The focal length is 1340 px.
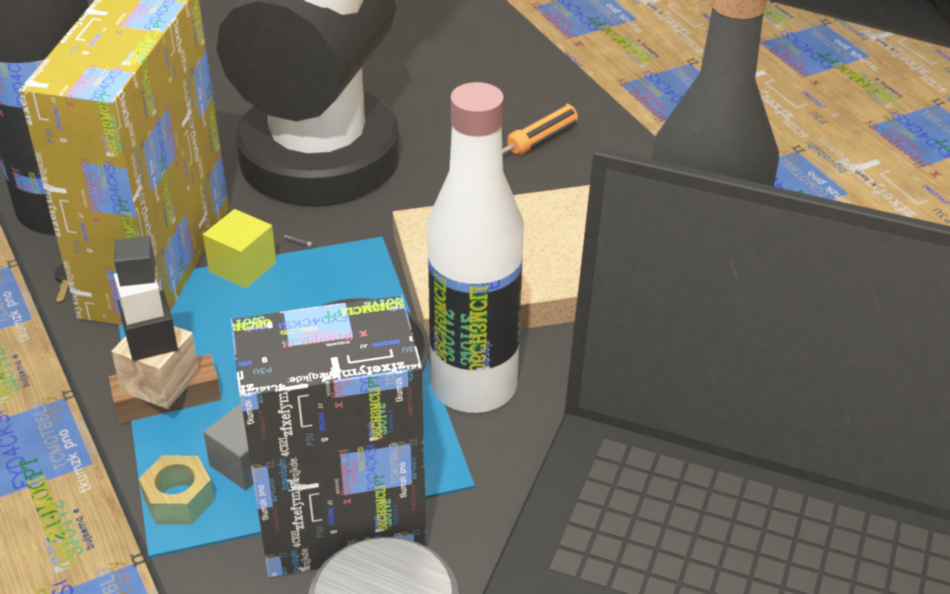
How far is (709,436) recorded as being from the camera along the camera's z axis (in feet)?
2.80

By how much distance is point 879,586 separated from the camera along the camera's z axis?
2.569 ft

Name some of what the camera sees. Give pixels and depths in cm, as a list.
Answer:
- block (134,260): 81.3 cm

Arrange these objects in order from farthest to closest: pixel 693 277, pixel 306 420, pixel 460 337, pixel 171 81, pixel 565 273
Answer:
pixel 565 273
pixel 171 81
pixel 460 337
pixel 693 277
pixel 306 420

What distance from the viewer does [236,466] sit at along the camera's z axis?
0.84 m

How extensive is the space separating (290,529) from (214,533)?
0.241 ft

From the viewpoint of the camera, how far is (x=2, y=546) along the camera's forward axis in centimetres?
159.9

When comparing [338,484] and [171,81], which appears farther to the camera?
[171,81]

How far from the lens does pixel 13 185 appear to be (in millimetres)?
1022

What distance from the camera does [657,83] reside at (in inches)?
93.24

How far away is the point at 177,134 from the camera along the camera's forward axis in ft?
3.07

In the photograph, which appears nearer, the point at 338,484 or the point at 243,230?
the point at 338,484

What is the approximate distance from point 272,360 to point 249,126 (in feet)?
1.39

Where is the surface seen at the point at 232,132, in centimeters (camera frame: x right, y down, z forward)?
(-20.7, -14.1, 114.6)

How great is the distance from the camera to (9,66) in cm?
93.9

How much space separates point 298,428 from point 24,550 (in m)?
1.01

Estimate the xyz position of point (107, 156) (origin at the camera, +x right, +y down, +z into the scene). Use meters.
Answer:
(-0.235, -0.090, 0.857)

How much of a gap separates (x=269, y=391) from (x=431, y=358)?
0.703ft
